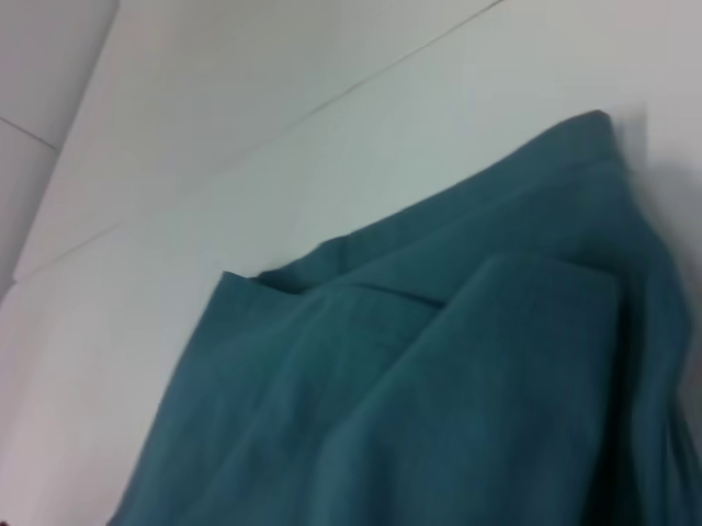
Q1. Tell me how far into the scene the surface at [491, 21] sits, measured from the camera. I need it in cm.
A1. I'd estimate 35 centimeters.

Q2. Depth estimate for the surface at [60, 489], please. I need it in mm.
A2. 480 millimeters from the camera.

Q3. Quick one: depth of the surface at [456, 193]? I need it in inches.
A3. Approximately 12 inches.

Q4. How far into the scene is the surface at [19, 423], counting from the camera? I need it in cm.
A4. Approximately 59 centimeters.

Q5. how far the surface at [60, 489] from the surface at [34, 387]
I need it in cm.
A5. About 16 centimeters, straight-line.

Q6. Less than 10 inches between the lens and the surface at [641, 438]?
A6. yes

